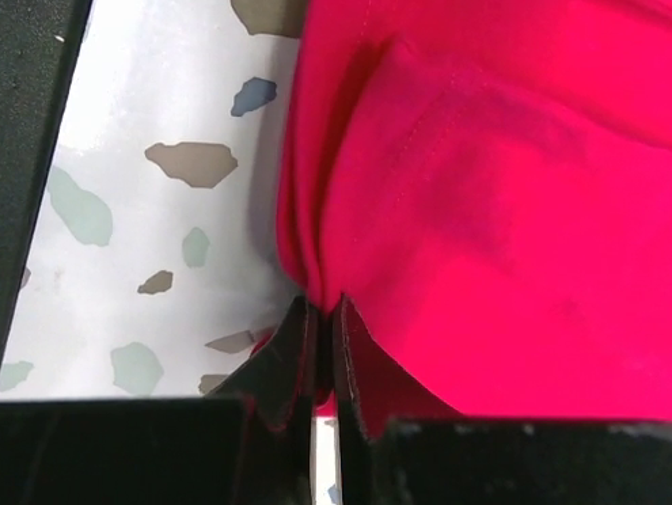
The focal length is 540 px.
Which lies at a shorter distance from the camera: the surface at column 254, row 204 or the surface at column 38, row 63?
The surface at column 38, row 63

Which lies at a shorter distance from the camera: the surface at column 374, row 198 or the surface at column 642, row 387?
The surface at column 374, row 198

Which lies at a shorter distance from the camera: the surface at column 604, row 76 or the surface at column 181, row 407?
The surface at column 181, row 407

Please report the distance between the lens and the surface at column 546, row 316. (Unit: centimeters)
Around 15.9 centimetres

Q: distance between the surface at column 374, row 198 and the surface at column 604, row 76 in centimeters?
Around 6.4 centimetres

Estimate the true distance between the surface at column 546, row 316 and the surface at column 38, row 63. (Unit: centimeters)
Around 14.7 centimetres

